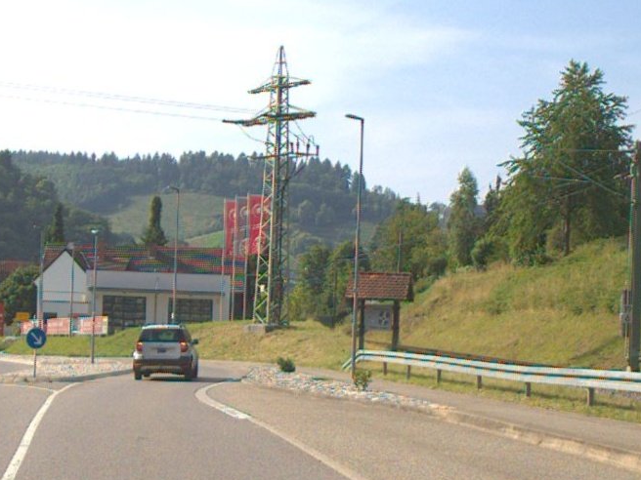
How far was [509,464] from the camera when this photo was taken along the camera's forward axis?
57.3 ft

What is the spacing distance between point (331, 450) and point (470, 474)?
9.36 feet

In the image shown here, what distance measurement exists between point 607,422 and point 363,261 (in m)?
35.8

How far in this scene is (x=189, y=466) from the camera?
661 inches

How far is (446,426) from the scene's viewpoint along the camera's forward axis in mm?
23817

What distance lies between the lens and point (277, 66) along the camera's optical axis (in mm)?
77772

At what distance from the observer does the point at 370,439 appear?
20.7 metres

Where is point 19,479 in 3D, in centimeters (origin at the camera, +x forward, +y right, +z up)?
(1524, -296, -224)

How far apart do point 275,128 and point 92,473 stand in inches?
2437

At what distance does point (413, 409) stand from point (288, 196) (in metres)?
50.0

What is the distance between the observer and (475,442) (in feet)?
67.7

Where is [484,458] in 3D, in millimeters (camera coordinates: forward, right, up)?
(18213, 1876, -2392)

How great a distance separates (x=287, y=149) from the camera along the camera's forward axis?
77966 mm

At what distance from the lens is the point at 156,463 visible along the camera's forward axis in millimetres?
17159

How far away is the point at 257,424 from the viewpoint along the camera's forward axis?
23.7 meters

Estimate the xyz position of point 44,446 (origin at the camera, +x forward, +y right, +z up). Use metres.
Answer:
(19.26, -3.42, -2.43)
